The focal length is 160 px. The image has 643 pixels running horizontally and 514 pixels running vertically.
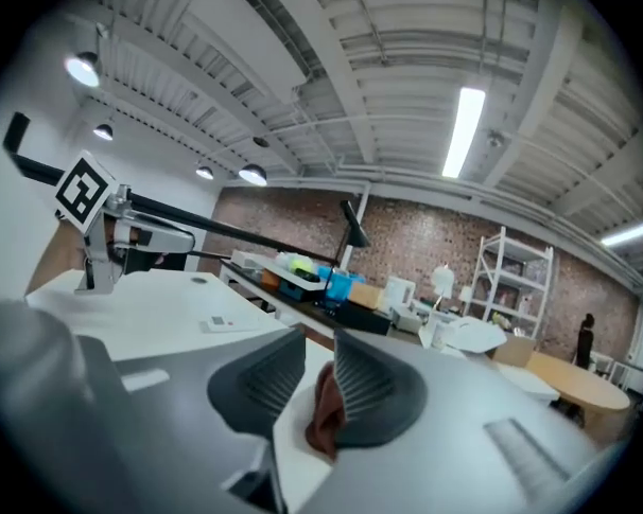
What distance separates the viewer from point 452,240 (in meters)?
2.097

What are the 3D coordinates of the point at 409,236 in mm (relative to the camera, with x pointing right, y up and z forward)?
(1423, 323, 2413)

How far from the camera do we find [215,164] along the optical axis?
15.089ft

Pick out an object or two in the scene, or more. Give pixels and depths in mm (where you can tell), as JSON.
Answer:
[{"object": "white remote control", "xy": [221, 323], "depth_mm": 283}, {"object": "cloth", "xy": [325, 412]}]

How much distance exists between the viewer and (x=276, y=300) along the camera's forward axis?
2.339 ft

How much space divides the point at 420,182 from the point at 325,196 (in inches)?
72.56

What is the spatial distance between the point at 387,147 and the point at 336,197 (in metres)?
1.329

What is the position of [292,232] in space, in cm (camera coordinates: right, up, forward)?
(-64.5, 54.1, 348.0)

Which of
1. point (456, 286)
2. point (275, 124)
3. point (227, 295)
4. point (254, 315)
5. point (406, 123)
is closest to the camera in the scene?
point (254, 315)

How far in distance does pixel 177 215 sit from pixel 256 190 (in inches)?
164.70

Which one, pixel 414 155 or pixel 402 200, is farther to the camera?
pixel 402 200

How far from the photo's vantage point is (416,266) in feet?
7.548

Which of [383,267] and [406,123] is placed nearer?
[406,123]

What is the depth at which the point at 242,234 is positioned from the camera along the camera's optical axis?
1.130 meters

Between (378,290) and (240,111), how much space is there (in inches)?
128.67

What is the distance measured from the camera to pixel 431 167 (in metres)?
2.172

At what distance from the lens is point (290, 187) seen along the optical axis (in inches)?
147.05

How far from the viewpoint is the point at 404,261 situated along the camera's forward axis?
2388 millimetres
